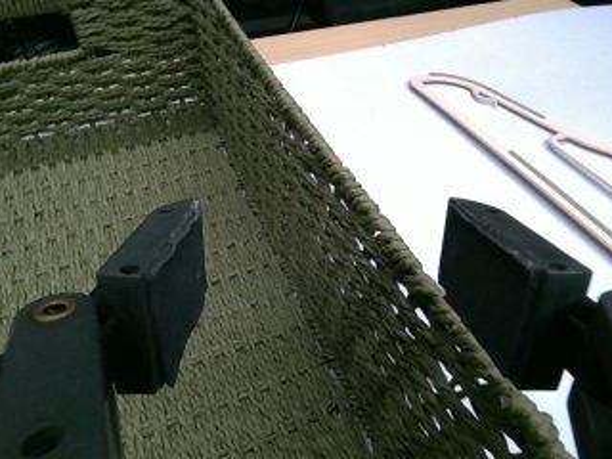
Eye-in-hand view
Input: Along the viewing direction, how far away is the spot at pixel <437, 65>?
A. 183.2 centimeters
B. 91.7 centimeters
C. 45.9 centimeters
D. 23.0 centimeters
Output: C.
Input: hey which is further back, the spot at pixel <343, 71> or the spot at pixel <79, 257>
A. the spot at pixel <343, 71>
B. the spot at pixel <79, 257>
Output: A.
Input: closer one? the spot at pixel <327, 98> / the spot at pixel <132, 21>
A. the spot at pixel <327, 98>
B. the spot at pixel <132, 21>
Output: B.
Input: Along the viewing direction, how far away is the spot at pixel <27, 329>?
A. 6.6 centimeters
B. 12.3 centimeters
Output: A.
Input: Quick one: depth of the spot at pixel <20, 238>?
A. 27.0 centimeters
B. 48.0 centimeters
Output: A.
Input: How long would a straight line from the spot at pixel <132, 21> to the spot at pixel <20, 238> be?
A. 57.3 centimeters
B. 17.4 centimeters
C. 9.6 centimeters
D. 31.5 centimeters
Output: B.
Input: How far do you reckon the spot at pixel <327, 98> is from the spot at pixel <27, 329>?
A. 26.0 centimeters
B. 37.6 centimeters
Output: B.
